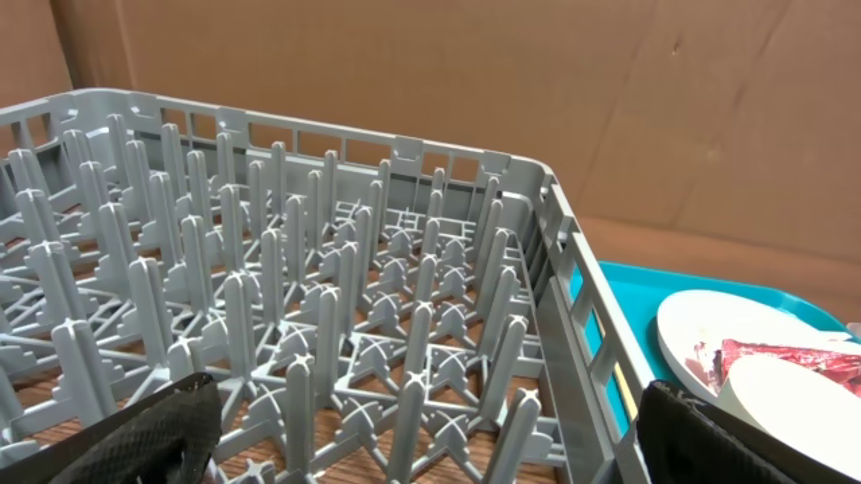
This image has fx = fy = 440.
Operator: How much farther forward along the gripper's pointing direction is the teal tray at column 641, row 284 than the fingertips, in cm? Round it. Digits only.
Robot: 33
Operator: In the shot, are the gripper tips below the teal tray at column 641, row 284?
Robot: yes
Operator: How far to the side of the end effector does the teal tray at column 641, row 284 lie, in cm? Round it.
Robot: right by 22
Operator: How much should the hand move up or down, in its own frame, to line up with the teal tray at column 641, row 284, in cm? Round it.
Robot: down by 17
